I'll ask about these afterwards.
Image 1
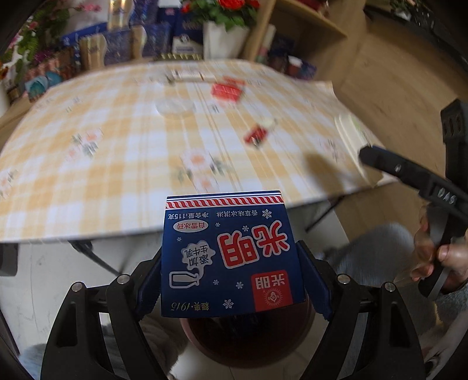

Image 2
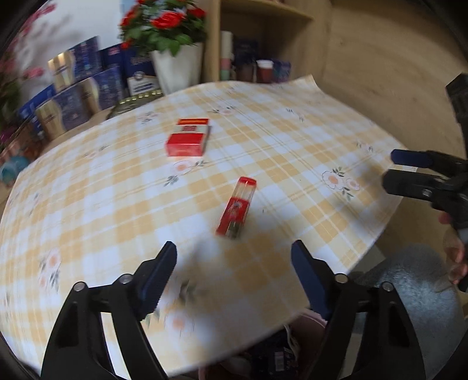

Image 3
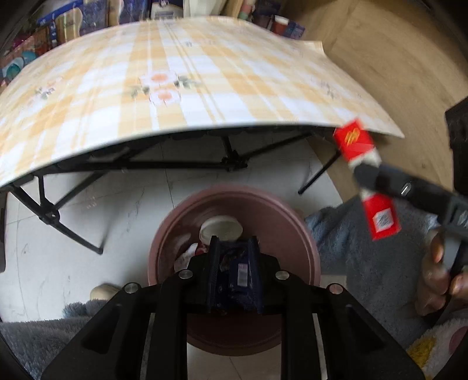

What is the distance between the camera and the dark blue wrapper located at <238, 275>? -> About 30.0 centimeters.
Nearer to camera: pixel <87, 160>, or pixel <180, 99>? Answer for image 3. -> Pixel <87, 160> is closest.
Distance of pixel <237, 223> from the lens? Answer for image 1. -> Approximately 10.7 centimeters.
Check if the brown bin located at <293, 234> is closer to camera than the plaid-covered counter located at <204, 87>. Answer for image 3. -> no
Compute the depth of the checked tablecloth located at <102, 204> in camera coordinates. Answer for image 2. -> Somewhere near 19.9 centimeters.
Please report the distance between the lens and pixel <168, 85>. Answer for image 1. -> About 32.6 centimeters.
